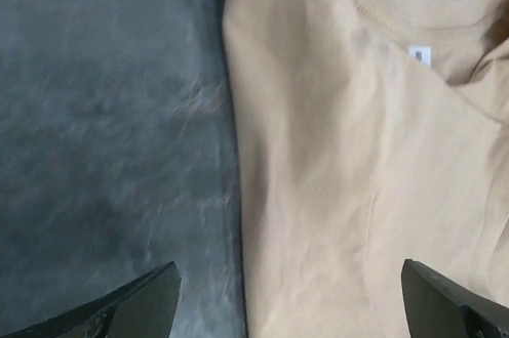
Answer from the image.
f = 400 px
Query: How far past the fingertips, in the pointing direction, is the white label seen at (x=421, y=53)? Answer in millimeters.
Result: 138 mm
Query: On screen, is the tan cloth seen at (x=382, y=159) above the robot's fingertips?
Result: yes
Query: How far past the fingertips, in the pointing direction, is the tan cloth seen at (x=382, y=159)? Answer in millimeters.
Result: 70 mm
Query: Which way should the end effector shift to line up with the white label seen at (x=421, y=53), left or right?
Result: right
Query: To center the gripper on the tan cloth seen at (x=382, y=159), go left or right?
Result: right
